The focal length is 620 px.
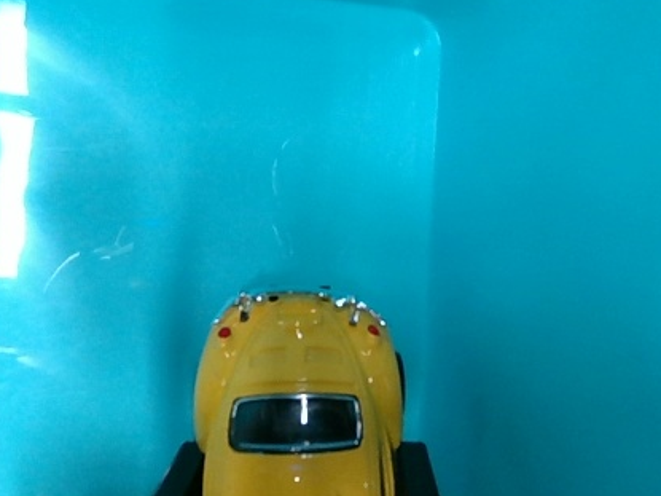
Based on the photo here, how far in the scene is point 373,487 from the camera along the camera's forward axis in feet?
0.421

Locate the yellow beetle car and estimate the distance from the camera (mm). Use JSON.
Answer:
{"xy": [300, 482], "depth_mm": 126}

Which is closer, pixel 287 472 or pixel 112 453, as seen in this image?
pixel 287 472

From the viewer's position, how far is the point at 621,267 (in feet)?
0.357

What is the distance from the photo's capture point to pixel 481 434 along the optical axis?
6.05 inches

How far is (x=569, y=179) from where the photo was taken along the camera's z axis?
12.1 cm

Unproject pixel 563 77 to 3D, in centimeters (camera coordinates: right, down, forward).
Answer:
(4.7, -3.4, 12.2)

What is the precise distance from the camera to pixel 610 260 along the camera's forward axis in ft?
0.364

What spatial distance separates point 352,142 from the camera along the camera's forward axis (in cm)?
16.7

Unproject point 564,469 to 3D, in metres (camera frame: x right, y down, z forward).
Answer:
(0.048, 0.045, 0.125)

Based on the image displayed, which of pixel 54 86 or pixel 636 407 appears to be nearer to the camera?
pixel 636 407

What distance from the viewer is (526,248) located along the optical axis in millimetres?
134

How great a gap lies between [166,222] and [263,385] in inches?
2.03

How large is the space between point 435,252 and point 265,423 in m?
0.071

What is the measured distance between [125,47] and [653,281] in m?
0.127

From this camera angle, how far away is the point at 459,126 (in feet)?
0.525

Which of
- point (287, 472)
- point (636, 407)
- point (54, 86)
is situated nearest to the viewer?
point (636, 407)

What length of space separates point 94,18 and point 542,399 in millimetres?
136
